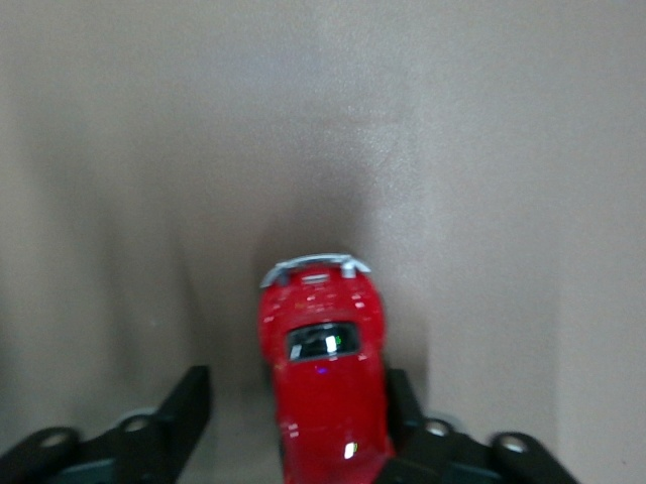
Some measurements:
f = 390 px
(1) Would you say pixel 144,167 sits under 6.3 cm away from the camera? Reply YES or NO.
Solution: NO
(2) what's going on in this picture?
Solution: a shiny red toy car sits on a plain greyish surface between the black fingers of a gripper.
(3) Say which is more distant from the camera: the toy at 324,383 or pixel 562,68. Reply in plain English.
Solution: In terms of distance to the camera, between the toy at 324,383 and pixel 562,68 the larger belongs to pixel 562,68.
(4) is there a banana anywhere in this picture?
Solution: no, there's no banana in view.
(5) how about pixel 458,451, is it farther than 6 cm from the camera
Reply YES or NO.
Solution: YES
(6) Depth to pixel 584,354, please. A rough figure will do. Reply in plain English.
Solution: The distance from the camera to pixel 584,354 is 17 cm.
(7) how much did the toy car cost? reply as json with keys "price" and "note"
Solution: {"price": null, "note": "can't tell the price from a photo"}
